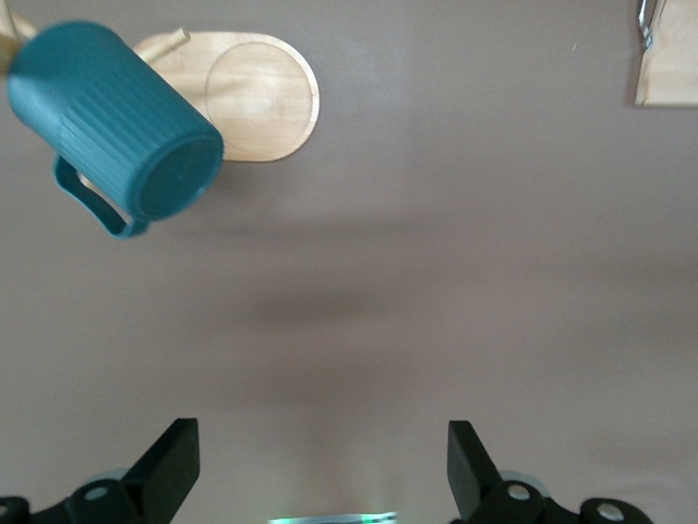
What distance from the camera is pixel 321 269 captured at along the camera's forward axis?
0.553 meters

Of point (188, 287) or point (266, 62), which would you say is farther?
point (188, 287)

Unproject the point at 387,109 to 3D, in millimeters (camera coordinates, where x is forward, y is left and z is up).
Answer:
(503, -42, 187)

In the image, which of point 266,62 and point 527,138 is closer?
point 266,62

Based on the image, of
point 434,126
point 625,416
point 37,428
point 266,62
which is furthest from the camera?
point 625,416

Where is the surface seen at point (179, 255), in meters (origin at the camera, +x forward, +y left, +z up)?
(0.532, 0.218, 0.013)

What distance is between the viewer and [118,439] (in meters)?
0.600

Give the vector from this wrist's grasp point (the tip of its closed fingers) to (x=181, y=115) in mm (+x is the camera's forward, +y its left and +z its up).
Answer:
(80, 89, 150)

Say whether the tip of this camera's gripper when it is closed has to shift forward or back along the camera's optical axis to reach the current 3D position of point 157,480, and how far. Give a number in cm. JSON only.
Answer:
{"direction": "back", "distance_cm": 4.7}

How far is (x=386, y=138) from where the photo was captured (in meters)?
0.512

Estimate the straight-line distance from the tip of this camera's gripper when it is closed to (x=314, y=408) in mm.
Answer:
473

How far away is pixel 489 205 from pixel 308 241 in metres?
0.239

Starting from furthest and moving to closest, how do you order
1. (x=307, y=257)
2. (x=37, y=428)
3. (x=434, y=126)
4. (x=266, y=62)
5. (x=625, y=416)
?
(x=625, y=416)
(x=37, y=428)
(x=307, y=257)
(x=434, y=126)
(x=266, y=62)

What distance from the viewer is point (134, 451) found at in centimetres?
60.8

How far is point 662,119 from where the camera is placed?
1.753 feet

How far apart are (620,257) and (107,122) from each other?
0.622m

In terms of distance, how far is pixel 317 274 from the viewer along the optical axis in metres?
0.555

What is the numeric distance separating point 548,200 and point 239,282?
0.417 metres

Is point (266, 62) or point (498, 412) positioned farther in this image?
point (498, 412)

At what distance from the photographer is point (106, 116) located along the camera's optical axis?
232 millimetres

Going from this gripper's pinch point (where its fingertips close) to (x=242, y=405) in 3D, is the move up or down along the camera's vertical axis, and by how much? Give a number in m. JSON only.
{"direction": "down", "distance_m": 0.136}

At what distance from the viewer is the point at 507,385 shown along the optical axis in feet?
2.066

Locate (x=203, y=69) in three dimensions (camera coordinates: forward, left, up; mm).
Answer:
(466, 166, 219)

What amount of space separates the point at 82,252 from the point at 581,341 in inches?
27.27

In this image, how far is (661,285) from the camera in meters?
0.604

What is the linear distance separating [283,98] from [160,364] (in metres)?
0.383

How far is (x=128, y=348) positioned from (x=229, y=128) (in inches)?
12.65
